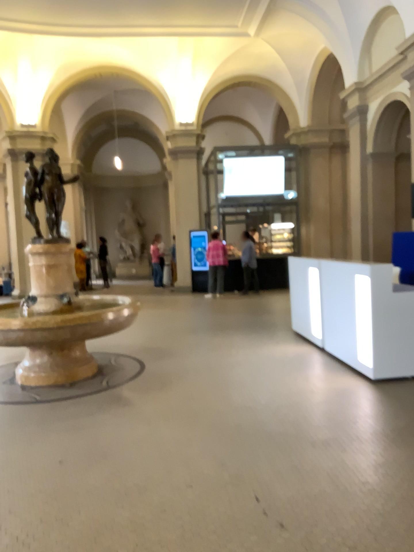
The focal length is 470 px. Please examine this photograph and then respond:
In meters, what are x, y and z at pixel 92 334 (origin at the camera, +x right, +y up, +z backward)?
(-1.15, -0.60, -4.66)

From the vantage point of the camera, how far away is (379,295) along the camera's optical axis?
4.45 m

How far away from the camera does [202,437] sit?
11.3 feet

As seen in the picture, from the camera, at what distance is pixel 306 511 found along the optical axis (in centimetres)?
246

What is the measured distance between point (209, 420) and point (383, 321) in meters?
1.96

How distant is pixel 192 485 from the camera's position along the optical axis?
2771 mm

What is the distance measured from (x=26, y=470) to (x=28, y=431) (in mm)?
683

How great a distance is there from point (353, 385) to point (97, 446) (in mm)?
2479

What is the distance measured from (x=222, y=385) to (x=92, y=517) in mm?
2291

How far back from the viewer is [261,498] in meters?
2.60

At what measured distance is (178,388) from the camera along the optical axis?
4.62 metres

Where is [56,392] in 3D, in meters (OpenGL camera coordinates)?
(-1.48, -1.15, -4.53)

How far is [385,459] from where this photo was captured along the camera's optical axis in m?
3.01

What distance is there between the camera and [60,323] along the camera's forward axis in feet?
15.5

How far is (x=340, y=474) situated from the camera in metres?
2.83

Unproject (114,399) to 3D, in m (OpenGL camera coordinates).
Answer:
(-0.88, -1.17, -4.37)
